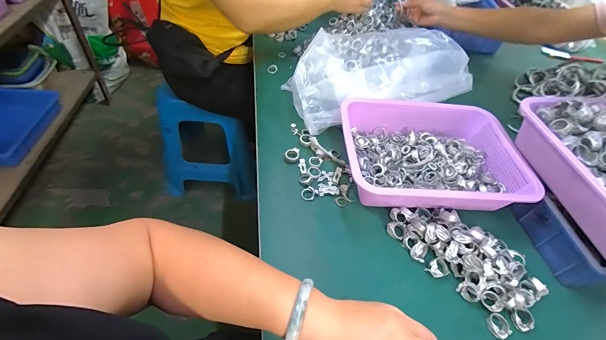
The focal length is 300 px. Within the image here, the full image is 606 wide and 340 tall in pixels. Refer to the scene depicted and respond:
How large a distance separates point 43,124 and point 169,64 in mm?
747

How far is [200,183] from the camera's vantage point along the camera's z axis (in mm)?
1255

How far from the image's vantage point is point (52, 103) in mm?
1194

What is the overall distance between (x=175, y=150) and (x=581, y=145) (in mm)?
1151

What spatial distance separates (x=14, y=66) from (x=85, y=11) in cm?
35.7

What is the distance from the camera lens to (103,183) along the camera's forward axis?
1.317 metres

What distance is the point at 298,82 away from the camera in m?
0.599

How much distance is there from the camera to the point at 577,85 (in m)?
0.729

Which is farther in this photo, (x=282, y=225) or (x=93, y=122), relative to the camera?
(x=93, y=122)

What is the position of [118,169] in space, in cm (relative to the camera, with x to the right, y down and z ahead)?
(-82.9, -0.3, 136.2)

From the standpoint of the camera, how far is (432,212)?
505mm

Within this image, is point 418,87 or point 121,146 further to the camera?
point 121,146

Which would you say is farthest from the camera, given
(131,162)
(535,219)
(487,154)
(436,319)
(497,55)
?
(131,162)

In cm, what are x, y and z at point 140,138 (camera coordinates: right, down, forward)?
(-78.1, -15.1, 146.0)

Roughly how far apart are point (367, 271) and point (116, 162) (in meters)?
1.338

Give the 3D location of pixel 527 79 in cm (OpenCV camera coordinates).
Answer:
(57.7, -23.4, 78.0)

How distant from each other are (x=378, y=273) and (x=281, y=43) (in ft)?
2.168

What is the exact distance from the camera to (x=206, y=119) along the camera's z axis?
105.1 centimetres

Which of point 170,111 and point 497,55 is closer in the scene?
point 497,55

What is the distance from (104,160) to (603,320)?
5.372ft

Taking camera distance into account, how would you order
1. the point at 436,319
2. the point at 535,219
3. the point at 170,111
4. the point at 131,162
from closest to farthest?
the point at 436,319 → the point at 535,219 → the point at 170,111 → the point at 131,162

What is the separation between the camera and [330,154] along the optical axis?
563 mm

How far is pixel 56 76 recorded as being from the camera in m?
1.366
